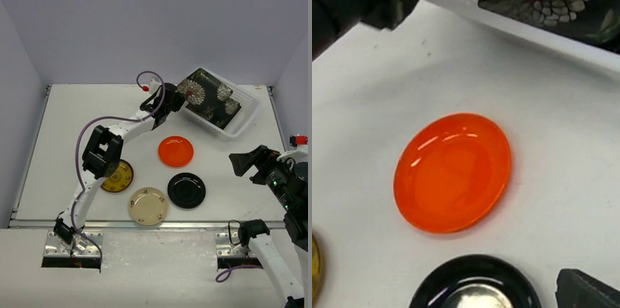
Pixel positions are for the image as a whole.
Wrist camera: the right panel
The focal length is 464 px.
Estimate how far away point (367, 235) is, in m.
0.578
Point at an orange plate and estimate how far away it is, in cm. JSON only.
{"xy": [452, 171], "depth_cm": 54.2}
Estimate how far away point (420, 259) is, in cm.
52.8
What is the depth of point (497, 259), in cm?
46.0
